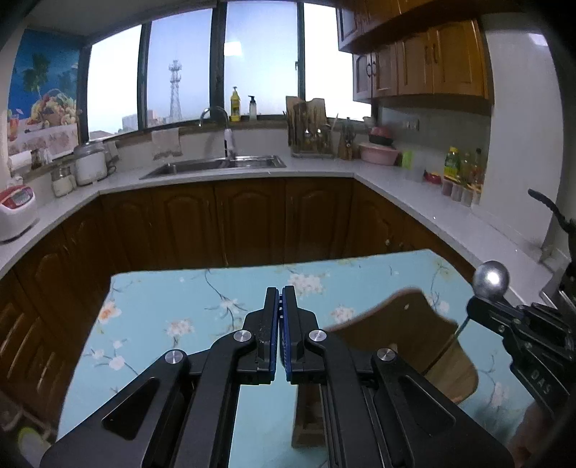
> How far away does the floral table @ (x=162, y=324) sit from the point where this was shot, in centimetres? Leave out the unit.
30.9
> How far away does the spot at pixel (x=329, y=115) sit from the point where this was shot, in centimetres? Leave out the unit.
158.1
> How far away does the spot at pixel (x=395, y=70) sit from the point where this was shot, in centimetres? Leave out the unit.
85.2
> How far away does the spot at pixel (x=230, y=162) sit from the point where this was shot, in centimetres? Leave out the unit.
132.4
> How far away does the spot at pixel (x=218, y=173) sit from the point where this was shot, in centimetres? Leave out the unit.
104.3
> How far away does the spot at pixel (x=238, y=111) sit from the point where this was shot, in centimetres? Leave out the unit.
137.3
